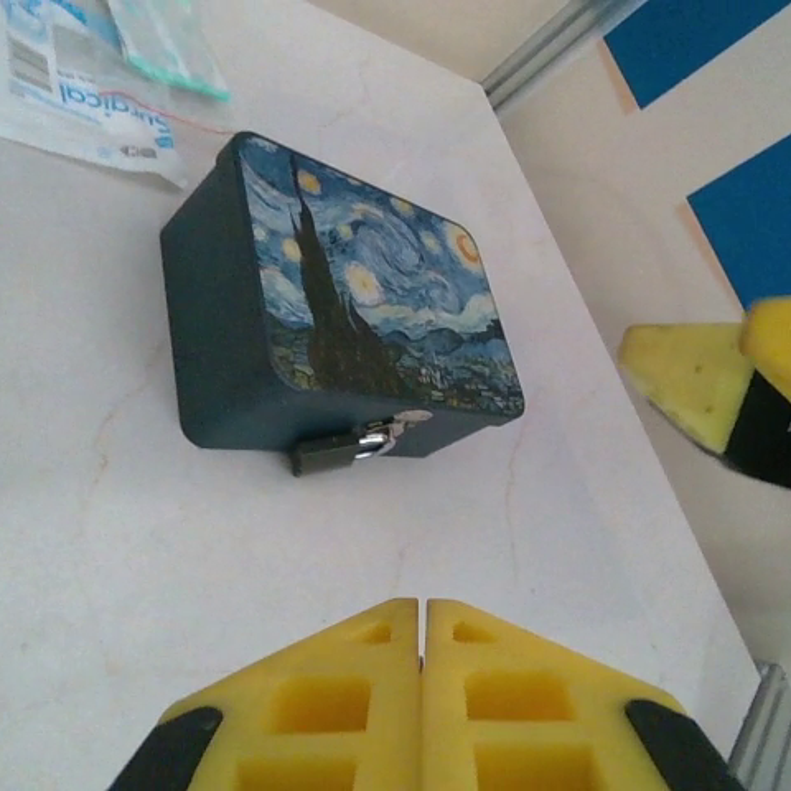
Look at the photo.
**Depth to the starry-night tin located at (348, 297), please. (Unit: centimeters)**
29.3

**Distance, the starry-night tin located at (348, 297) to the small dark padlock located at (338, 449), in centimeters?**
7.1

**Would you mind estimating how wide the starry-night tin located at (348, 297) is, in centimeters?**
18.3

